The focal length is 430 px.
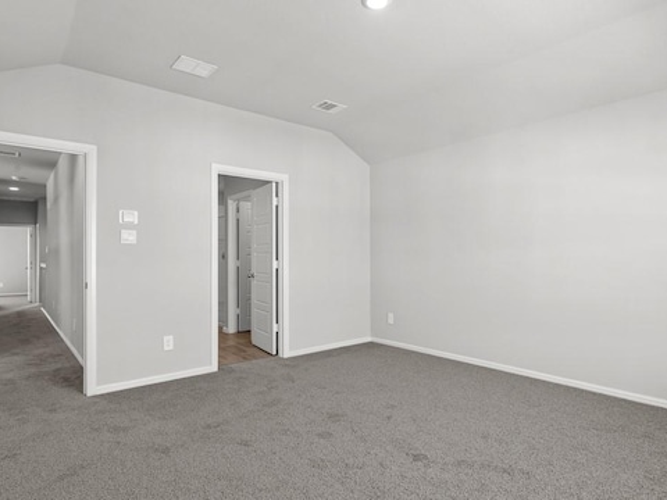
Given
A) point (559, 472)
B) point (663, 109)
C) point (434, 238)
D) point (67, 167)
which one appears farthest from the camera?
point (67, 167)

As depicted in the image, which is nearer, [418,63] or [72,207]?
[418,63]

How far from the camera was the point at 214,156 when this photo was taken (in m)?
4.39

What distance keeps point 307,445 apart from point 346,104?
3.24 metres

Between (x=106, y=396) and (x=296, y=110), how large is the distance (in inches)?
126

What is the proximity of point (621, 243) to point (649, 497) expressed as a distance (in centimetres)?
204

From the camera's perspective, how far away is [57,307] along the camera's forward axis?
22.9 feet

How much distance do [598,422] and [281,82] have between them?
3669 millimetres

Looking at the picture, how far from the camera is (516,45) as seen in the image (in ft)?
10.1

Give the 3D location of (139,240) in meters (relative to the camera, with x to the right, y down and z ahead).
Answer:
(-1.74, -0.08, 3.94)

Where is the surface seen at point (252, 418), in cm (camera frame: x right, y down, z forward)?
(-57, 120, 307)

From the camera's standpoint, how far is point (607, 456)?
2390 mm

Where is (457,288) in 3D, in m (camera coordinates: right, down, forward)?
(1.38, 0.42, 4.67)

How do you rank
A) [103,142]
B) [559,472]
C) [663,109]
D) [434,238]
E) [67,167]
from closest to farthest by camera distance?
[559,472] → [663,109] → [103,142] → [434,238] → [67,167]

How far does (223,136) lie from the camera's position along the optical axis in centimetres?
445

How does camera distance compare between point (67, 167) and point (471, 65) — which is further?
point (67, 167)

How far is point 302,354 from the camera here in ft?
16.3

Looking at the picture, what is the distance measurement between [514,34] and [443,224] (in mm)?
2250

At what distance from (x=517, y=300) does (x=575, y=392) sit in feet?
3.14

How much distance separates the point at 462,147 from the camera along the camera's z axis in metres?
4.62

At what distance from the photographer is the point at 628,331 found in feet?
10.9

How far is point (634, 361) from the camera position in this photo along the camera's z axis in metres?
3.29

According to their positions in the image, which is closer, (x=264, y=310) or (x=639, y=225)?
(x=639, y=225)
